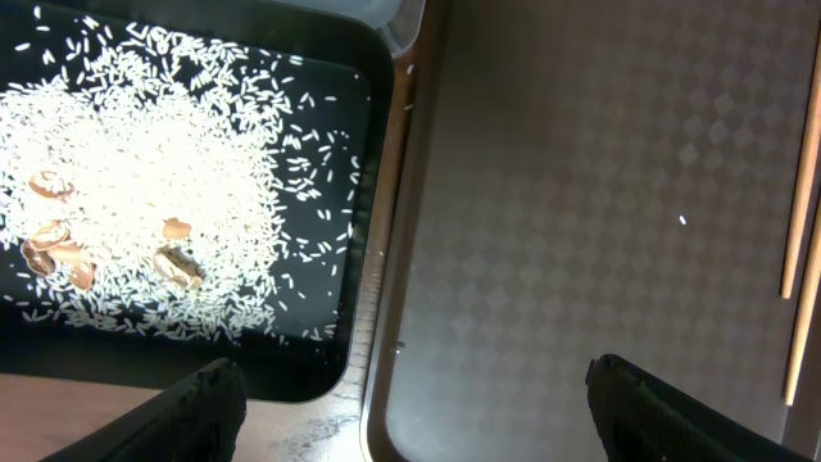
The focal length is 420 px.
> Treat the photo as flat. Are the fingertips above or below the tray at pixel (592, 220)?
Below.
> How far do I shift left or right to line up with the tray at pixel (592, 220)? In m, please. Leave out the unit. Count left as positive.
-0.110
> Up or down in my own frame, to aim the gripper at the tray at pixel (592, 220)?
down
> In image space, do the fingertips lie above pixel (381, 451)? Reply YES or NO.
YES.
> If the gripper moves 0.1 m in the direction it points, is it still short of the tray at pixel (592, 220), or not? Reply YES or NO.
YES.
